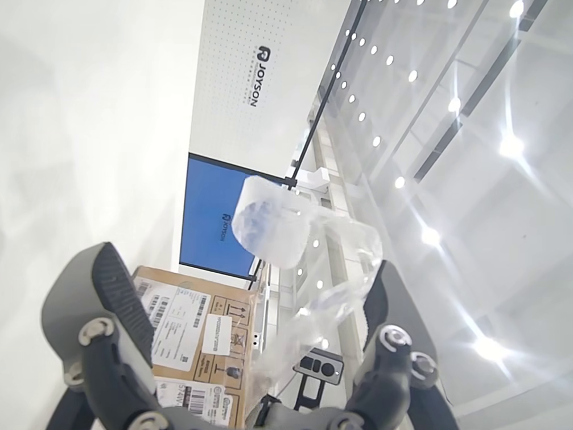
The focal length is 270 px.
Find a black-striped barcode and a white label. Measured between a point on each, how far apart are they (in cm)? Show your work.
Black-striped barcode: at (165, 301), depth ≈ 30.9 cm
White label: at (218, 326), depth ≈ 31.0 cm
Gap in the image plane ≈ 6.7 cm
Depth gap = 31.0 - 30.9 = 0.1 cm
Straight-line distance = √(gap in the image plane² + depth gap²) = √(6.7² + 0.1²) = 6.7 cm
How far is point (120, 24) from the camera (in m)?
0.175
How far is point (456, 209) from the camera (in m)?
4.538
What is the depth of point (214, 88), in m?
2.063
